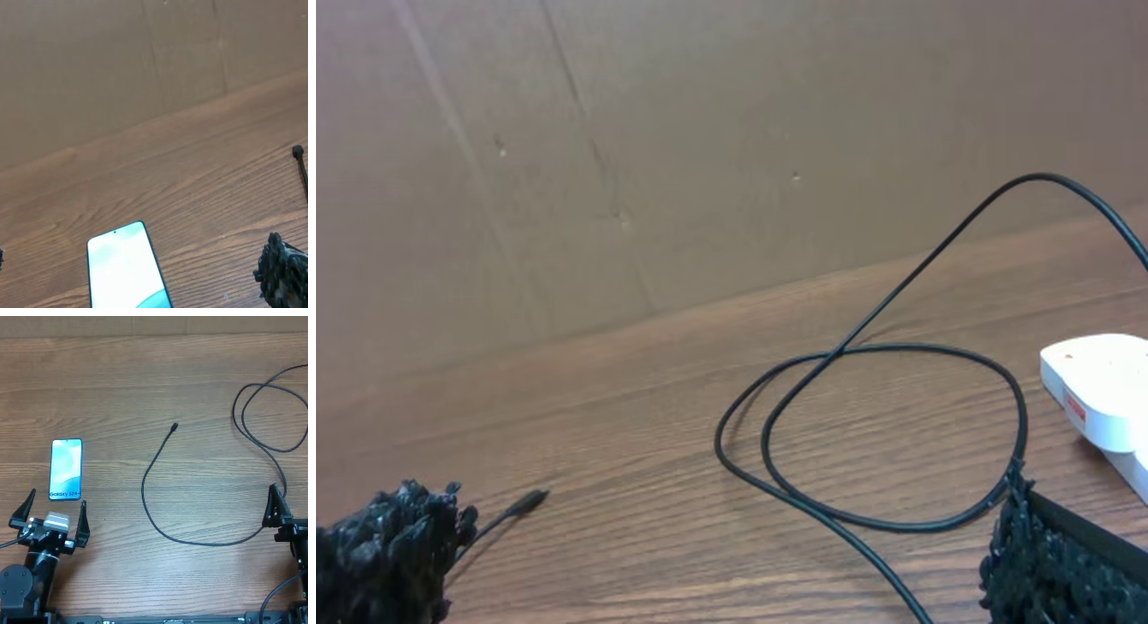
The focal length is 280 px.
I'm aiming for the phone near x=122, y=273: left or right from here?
Left.
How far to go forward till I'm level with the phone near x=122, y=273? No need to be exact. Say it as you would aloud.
One hundred thirty-four millimetres.
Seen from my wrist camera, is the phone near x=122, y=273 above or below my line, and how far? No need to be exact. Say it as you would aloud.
One hundred sixty-six millimetres down.
